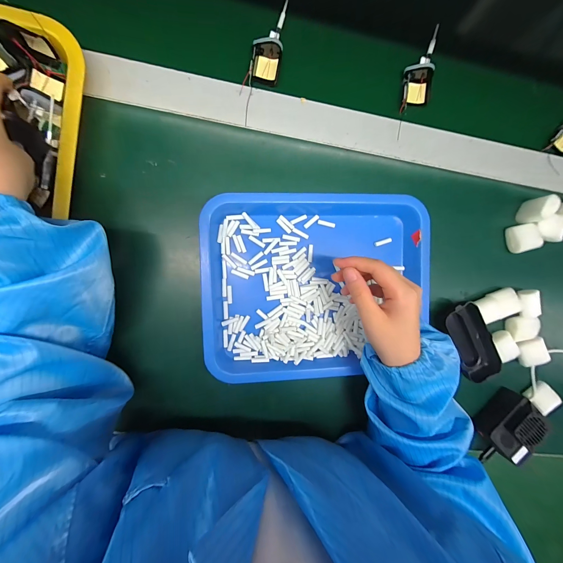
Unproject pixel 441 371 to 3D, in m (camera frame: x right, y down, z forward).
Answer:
(0.157, 0.088, 0.248)

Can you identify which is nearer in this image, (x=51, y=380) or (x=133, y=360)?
(x=51, y=380)

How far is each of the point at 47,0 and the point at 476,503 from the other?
2.661ft

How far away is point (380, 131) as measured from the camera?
326 millimetres

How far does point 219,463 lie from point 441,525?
0.19 m

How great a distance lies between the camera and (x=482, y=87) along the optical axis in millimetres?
456

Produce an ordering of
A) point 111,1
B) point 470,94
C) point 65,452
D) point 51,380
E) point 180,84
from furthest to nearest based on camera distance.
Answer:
point 470,94 > point 111,1 > point 180,84 > point 51,380 > point 65,452

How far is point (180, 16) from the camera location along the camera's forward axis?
0.47 metres

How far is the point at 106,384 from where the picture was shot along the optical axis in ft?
0.87

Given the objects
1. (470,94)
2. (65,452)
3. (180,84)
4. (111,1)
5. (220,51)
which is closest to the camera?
(65,452)

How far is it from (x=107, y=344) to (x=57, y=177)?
18.3 cm

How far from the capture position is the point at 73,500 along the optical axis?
167 mm

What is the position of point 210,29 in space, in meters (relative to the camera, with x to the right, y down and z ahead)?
(-0.140, -0.493, 0.497)

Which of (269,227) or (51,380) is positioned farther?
(269,227)

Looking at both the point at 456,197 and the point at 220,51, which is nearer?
the point at 456,197

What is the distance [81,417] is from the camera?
209 mm

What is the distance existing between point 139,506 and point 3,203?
23.1 centimetres

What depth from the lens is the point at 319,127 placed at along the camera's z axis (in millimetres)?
319

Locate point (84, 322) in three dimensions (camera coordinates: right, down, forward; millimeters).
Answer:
(-186, 39, 241)

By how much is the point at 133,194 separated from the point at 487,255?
494 millimetres

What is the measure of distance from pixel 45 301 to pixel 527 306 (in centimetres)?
54.6

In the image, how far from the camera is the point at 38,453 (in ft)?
0.56

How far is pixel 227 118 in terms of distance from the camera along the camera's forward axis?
1.011ft
